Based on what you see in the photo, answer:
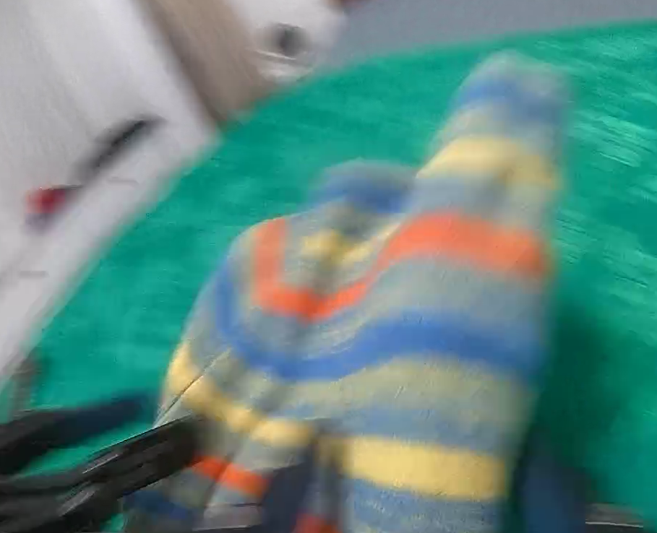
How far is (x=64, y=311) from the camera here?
0.725m

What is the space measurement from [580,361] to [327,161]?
1.472 ft

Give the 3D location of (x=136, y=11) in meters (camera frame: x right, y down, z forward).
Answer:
(-1.088, -1.366, 1.948)

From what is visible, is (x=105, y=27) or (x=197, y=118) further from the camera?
(x=197, y=118)

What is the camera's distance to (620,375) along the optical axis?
18.2 centimetres

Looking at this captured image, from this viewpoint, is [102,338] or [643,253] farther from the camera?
[102,338]

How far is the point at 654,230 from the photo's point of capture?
0.240 metres

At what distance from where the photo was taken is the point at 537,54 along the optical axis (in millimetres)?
614

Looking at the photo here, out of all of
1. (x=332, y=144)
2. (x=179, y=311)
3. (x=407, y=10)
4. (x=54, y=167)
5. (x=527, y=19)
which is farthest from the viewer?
(x=54, y=167)

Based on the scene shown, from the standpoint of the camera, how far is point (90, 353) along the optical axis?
518mm

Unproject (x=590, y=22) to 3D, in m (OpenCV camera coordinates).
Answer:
(0.528, -0.558, 0.743)

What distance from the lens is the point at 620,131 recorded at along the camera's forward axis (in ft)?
1.133

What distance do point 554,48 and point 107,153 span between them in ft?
6.653

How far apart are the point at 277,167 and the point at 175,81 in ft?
6.281

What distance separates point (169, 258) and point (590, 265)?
521 mm

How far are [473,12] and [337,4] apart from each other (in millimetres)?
908

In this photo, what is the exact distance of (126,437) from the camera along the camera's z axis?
0.229 m

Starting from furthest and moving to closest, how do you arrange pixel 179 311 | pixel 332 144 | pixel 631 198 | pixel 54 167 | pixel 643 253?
1. pixel 54 167
2. pixel 332 144
3. pixel 179 311
4. pixel 631 198
5. pixel 643 253

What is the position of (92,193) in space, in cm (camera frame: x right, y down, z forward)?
(-114.6, -37.0, 190.8)

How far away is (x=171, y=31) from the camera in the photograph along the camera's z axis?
1.970m

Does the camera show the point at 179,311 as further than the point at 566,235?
Yes

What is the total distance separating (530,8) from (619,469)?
1.103 m

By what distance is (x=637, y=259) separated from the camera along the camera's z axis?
0.230 m
